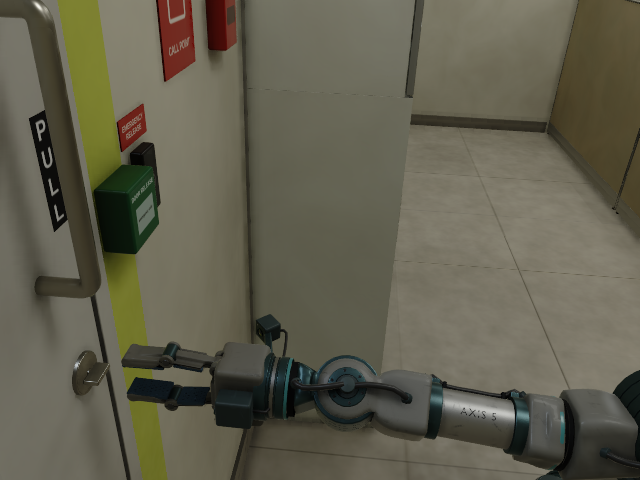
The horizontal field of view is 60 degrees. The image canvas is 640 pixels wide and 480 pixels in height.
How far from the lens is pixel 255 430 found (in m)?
1.78

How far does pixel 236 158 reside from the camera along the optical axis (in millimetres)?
1299

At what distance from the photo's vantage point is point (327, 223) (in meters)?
1.46

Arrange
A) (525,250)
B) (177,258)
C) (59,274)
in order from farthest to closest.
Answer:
1. (525,250)
2. (177,258)
3. (59,274)

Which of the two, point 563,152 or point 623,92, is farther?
point 563,152

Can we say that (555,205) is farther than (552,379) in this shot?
Yes

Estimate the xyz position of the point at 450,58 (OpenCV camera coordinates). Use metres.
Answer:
(1.049, -1.459, 4.460)

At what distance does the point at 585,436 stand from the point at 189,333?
69.9 cm

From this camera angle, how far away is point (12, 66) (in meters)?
0.45

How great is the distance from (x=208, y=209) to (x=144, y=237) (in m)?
0.43

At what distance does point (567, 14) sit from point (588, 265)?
95.30 inches

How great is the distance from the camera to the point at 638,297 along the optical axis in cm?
253.1

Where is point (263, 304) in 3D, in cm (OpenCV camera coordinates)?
(-16.3, 18.6, 160.4)

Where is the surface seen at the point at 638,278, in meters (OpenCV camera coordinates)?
(1.536, 0.186, 2.675)

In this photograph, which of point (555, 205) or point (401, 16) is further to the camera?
point (555, 205)

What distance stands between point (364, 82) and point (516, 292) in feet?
5.26

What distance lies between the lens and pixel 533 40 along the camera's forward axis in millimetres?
4341

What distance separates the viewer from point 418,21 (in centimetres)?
120.4

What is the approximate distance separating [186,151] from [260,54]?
1.478 feet

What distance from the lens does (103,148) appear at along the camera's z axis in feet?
2.04

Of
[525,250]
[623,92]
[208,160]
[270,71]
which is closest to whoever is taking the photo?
[208,160]

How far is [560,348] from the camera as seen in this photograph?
2.19 m

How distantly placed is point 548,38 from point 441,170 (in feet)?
5.01
